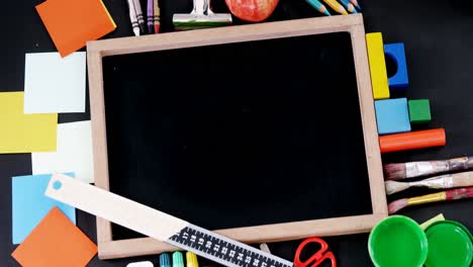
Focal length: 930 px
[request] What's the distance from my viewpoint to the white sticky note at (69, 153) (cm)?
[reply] 113
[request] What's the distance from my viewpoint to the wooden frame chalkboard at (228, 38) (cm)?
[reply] 111
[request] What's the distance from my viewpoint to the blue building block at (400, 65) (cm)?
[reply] 110
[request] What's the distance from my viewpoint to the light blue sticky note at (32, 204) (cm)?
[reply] 112
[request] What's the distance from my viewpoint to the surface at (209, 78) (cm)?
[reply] 111
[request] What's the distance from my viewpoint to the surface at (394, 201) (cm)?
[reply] 108
